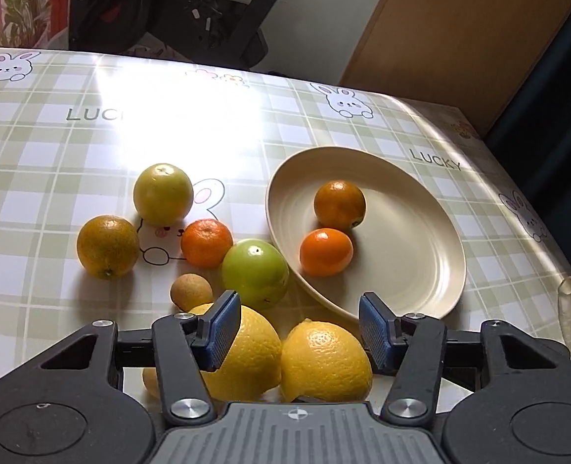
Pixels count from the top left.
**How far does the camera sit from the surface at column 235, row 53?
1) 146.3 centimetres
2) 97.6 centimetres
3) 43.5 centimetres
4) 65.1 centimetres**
2

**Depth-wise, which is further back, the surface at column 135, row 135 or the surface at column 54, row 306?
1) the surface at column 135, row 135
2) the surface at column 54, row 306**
1

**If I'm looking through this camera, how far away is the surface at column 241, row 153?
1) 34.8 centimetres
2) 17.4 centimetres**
1

